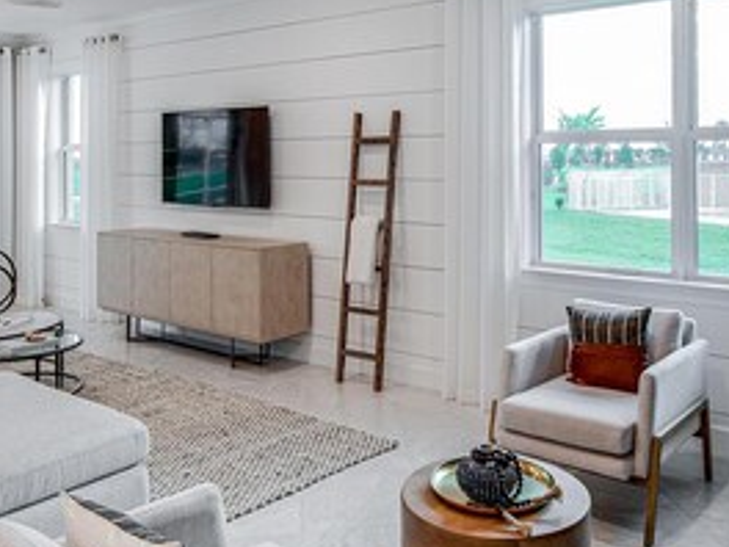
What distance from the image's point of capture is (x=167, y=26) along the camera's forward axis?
22.7ft

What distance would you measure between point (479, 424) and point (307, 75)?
8.96 feet

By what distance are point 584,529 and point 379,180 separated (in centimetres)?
335

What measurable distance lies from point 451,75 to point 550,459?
8.10ft

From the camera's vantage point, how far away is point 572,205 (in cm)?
468

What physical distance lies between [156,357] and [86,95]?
265 cm

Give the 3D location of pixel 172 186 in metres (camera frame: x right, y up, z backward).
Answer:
(-1.53, 0.70, -6.83)

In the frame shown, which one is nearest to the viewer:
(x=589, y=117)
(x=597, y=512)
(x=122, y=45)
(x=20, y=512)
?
(x=20, y=512)

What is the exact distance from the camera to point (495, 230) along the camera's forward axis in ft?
15.4

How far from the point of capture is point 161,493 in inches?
141

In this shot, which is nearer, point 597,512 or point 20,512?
point 20,512

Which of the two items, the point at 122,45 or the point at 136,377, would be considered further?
the point at 122,45

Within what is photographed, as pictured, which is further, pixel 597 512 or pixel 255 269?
pixel 255 269

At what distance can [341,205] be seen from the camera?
5.70 m

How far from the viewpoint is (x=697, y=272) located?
4.20 meters

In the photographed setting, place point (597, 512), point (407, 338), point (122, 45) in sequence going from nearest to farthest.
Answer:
point (597, 512) < point (407, 338) < point (122, 45)

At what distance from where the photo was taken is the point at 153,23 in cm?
704

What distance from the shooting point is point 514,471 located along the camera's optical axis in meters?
2.39

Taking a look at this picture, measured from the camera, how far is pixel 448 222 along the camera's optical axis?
4.97 meters

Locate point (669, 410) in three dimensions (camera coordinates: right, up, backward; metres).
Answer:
(1.19, -0.53, -3.19)

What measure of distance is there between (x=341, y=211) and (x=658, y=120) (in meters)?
2.23

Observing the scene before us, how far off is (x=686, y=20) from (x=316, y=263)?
2909 mm

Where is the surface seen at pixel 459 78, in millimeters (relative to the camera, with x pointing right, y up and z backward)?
(559, 1124, -4806)
